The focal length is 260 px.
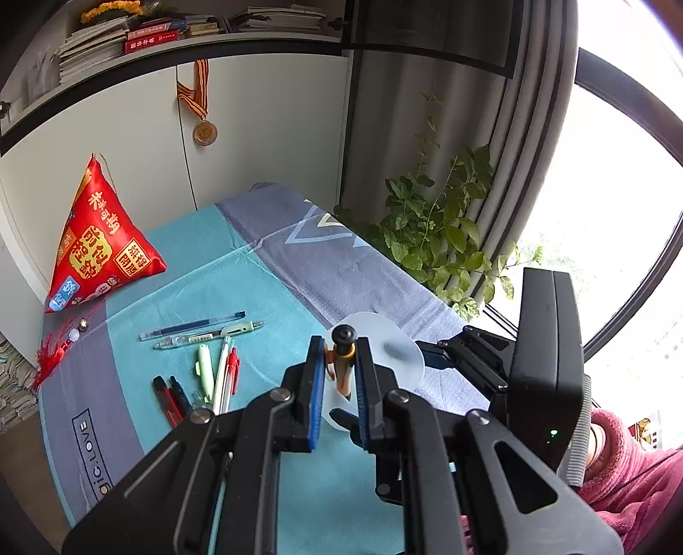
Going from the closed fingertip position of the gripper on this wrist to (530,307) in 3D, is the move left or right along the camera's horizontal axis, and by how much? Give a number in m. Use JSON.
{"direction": "right", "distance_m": 0.078}

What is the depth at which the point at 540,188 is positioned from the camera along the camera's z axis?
0.491 meters

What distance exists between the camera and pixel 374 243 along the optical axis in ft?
2.184

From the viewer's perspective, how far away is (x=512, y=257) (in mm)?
626

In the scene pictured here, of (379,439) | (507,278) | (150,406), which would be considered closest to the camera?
(379,439)

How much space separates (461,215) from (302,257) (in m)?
0.521

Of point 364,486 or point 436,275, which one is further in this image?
point 436,275

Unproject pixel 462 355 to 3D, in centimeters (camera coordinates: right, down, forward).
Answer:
(8.7, 5.6, 17.1)

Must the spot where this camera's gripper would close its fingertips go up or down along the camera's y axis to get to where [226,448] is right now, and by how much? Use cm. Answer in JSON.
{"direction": "down", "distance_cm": 1.7}

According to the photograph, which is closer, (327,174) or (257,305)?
(257,305)

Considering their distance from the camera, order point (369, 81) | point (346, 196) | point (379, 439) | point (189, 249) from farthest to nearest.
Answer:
point (346, 196), point (369, 81), point (189, 249), point (379, 439)

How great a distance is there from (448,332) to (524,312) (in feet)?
0.742

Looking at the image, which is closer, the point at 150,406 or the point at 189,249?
the point at 150,406

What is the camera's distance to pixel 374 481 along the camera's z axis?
18.0 cm

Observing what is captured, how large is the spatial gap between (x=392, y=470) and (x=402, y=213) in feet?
1.823

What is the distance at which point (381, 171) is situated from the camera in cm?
85.5

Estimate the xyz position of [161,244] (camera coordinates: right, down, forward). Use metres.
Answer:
(-0.310, -0.059, 0.368)

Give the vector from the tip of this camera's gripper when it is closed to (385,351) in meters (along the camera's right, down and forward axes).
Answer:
(0.031, 0.018, 0.054)

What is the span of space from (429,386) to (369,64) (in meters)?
0.920

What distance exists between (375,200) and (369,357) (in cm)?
90.9

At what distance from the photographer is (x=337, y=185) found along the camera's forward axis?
963 millimetres

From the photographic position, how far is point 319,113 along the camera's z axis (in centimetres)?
70.1

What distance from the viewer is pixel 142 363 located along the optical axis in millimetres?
226

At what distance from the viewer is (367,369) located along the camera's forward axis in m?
0.095

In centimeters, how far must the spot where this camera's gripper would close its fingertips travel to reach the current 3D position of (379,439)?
6.6

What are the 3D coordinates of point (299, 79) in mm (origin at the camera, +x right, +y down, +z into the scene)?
(-122, -565, 577)

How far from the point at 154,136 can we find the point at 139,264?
0.373 m
